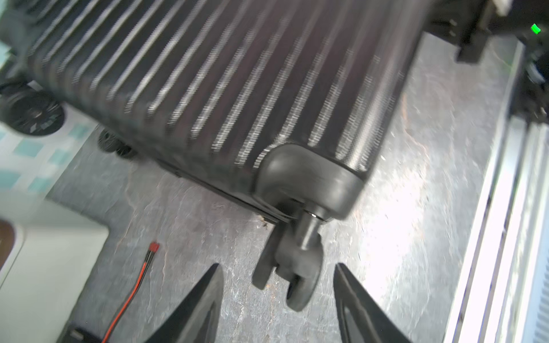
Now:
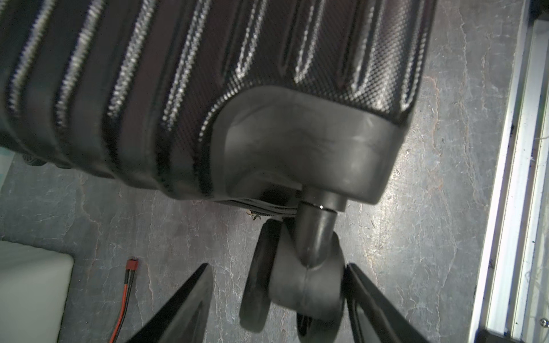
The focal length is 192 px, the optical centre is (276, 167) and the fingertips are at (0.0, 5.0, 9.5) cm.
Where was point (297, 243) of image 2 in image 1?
[296, 233]
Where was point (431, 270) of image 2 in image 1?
[406, 310]
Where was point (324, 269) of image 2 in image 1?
[311, 251]
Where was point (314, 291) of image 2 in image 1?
[302, 261]
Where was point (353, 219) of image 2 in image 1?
[343, 249]
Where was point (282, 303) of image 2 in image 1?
[281, 263]
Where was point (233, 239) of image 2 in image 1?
[239, 244]
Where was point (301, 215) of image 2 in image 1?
[301, 218]
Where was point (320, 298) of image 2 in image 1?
[305, 266]
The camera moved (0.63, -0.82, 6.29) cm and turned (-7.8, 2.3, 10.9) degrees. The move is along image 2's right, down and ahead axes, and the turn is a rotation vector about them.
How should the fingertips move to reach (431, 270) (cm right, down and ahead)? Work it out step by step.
Match in image 1: (406, 310)
Lens distortion: small, but non-square pixels can throw off triangulation
Depth by eye ≈ 25.3 cm
Right of the camera ≈ 20.6 cm
Down from the camera ≈ 12.8 cm
From the fingertips = (right, down, depth) - fingertips = (20.6, 12.8, 25.3) - (0.0, 5.0, 9.5) = (20.6, 7.8, 15.8) cm
Between the fingers? no
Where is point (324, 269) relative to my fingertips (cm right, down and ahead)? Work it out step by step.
Match in image 1: (311, 251)
Lens distortion: small
Corrected for the turn = (311, 251) rotated by (7.8, -2.3, -10.9) degrees = (314, 214)
Shift in y = 214 - 269 = -55 px
Pixels from centre = 214 - 167 = 47 px
Depth = (focal length * move down - pixels from centre * move ahead) / shift = (192 * (-0.82) - 47 * 6.29) / (-55) = (-157.44 - 295.63) / (-55) = -453.07 / (-55) = 8.2 cm
Right of the camera ≈ 2.1 cm
Down from the camera ≈ 4.1 cm
From the fingertips = (right, down, depth) - fingertips = (2.1, 4.1, 8.2) - (0.0, 5.0, 9.5) = (2.1, -0.9, -1.3) cm
Between the fingers? maybe
